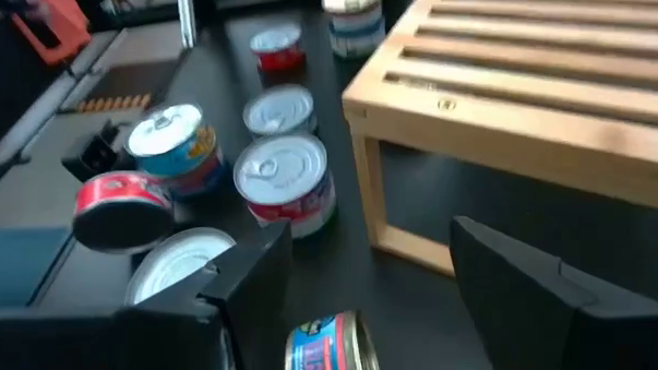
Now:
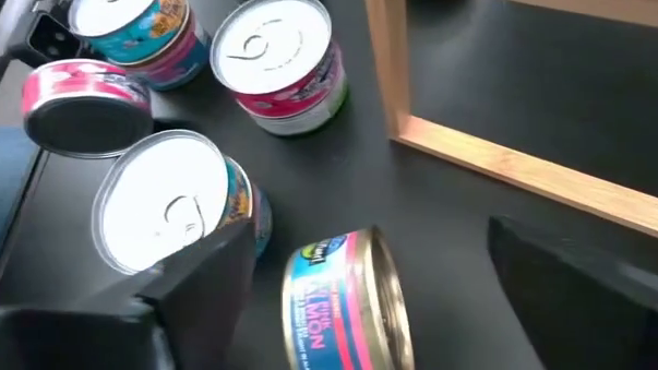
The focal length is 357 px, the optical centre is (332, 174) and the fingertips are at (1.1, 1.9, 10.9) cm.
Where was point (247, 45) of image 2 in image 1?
[262, 167]
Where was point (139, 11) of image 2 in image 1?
[181, 139]
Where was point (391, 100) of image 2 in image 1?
[370, 215]
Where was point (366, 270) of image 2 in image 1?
[351, 338]
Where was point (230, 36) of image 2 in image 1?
[249, 160]
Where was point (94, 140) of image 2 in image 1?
[124, 237]
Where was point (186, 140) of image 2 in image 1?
[211, 236]
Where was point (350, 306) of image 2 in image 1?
[339, 366]
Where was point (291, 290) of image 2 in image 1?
[293, 356]
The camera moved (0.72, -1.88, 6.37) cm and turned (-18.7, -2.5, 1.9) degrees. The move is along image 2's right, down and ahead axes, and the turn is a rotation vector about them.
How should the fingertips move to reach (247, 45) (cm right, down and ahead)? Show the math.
Same point in image 1: (262, 167)
Lens distortion: small
Corrected for the turn = (262, 167) rotated by (18.7, 2.5, -1.9) degrees = (272, 48)
Disparity in x = 272 - 247 = 25 px
Pixels from centre = 272 - 332 = -60 px
Depth = (focal length * move right - pixels from centre * move ahead) / disparity = (357 * 0.72 - (-60) * 6.37) / 25 = (257.04 - (-382.2)) / 25 = 639.24 / 25 = 25.6 cm
Right of the camera = (x - centre x) * depth / focal length = (247 - 332) * 25.6 / 357 = -6.1 cm
Down from the camera = (y - centre y) * depth / focal length = (45 - 174) * 25.6 / 357 = -9.3 cm
From the fingertips = (right, down, depth) - fingertips = (-6.1, -9.3, 25.6) - (1.1, 1.9, 10.9) = (-7.2, -11.2, 14.7) cm
Between the fingers? no
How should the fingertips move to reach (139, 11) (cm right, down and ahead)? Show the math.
Same point in image 1: (181, 139)
Lens distortion: small
Corrected for the turn = (181, 139) rotated by (18.7, 2.5, -1.9) degrees = (184, 20)
Disparity in x = 184 - 139 = 45 px
Pixels from centre = 184 - 332 = -148 px
Depth = (focal length * move right - pixels from centre * move ahead) / disparity = (357 * 0.72 - (-148) * 6.37) / 45 = (257.04 - (-942.76)) / 45 = 1199.8 / 45 = 26.7 cm
Right of the camera ~ -14.7 cm
Down from the camera ~ -12.4 cm
From the fingertips = (right, down, depth) - fingertips = (-14.7, -12.4, 26.7) - (1.1, 1.9, 10.9) = (-15.8, -14.3, 15.8) cm
Between the fingers? no
